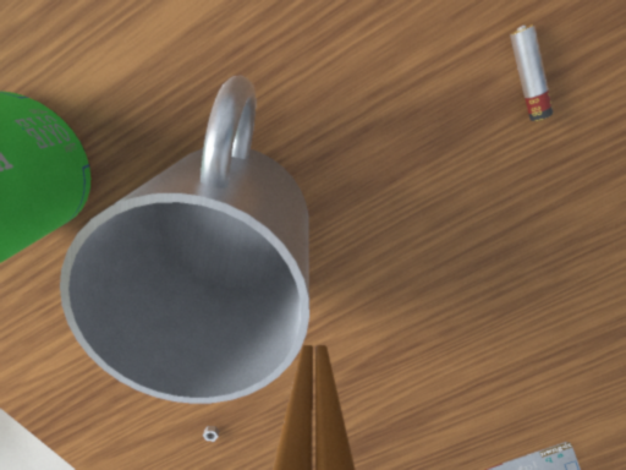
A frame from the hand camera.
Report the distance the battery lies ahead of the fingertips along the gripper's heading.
~4.4in
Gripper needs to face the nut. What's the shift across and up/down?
3.1in left and 6.7in down
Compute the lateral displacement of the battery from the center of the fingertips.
4.1in right
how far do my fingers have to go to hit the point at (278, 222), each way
0.5in left, 1.0in up and 1.6in forward
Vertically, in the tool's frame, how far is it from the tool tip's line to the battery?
3.1in up
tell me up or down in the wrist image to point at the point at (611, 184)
up
